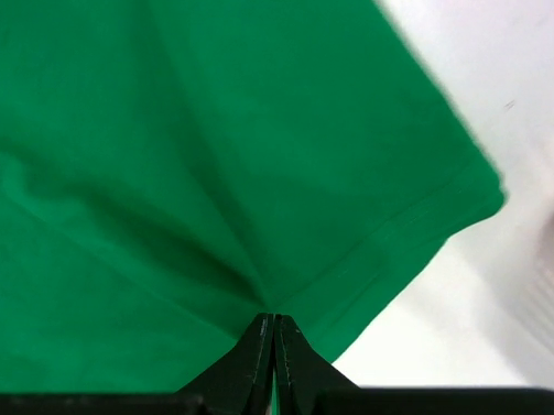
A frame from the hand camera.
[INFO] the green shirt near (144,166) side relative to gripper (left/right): left
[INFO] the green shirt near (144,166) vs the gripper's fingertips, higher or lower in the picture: higher
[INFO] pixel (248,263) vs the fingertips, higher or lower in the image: higher
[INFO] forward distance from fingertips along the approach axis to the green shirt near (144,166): 4.2 cm
